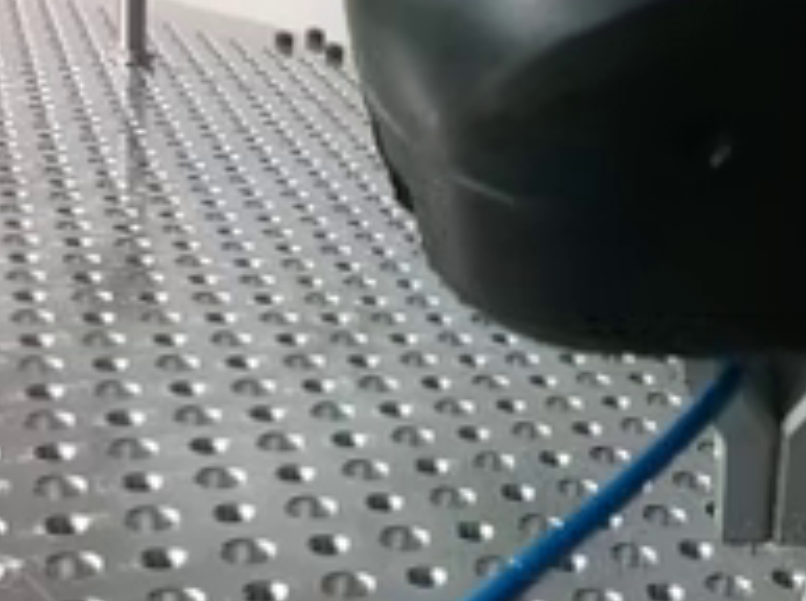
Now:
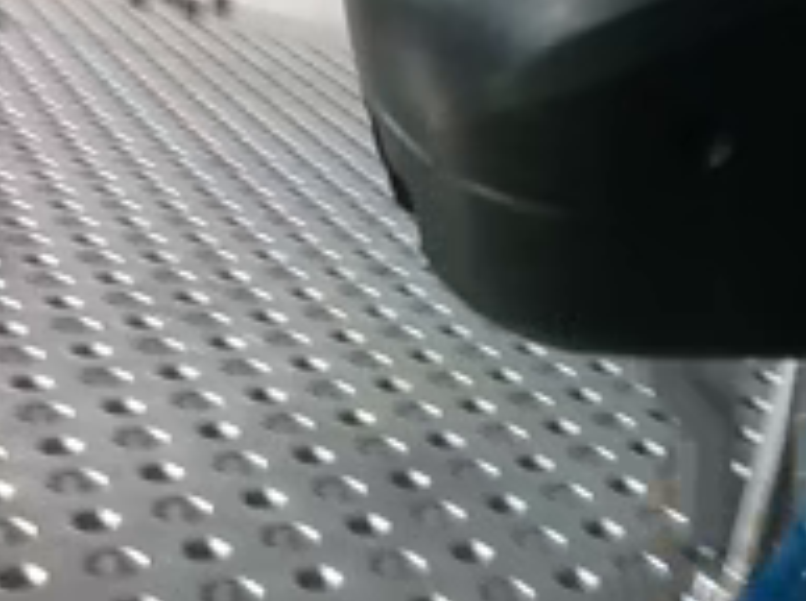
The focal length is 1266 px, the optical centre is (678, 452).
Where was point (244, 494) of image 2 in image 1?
[313, 542]
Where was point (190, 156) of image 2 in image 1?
[309, 200]
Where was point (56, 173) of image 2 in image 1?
[183, 213]
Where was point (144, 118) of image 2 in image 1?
[274, 162]
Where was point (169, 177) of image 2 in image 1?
[289, 220]
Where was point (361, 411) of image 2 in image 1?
[441, 461]
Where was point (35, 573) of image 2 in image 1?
out of view
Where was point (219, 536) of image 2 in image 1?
[282, 584]
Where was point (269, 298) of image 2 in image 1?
[368, 343]
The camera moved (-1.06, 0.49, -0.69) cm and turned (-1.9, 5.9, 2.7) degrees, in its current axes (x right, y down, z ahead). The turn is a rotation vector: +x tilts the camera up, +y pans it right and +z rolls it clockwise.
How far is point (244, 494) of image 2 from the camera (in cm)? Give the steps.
In image 1: (313, 542)
Lens distortion: small
Corrected for the turn = (313, 542) rotated by (1.9, -5.9, -2.7) degrees = (172, 523)
Disparity in x = 172 − 244 = -72 px
Pixels from centre = 172 − 678 = -506 px
Depth = (focal length × move right − pixels from centre × move ahead) ÷ disparity = (1266 × (-1.06) − (-506) × (-0.69)) ÷ (-72) = (-1341.96 − 349.14) ÷ (-72) = -1691.1 ÷ (-72) = 23.5 cm
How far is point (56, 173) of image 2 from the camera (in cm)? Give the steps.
In image 1: (183, 213)
Lens distortion: small
Corrected for the turn = (183, 213) rotated by (1.9, -5.9, -2.7) degrees = (9, 185)
Disparity in x = 9 − 56 = -47 px
Pixels from centre = 9 − 678 = -669 px
Depth = (focal length × move right − pixels from centre × move ahead) ÷ disparity = (1266 × (-1.06) − (-669) × (-0.69)) ÷ (-47) = (-1341.96 − 461.61) ÷ (-47) = -1803.57 ÷ (-47) = 38.4 cm
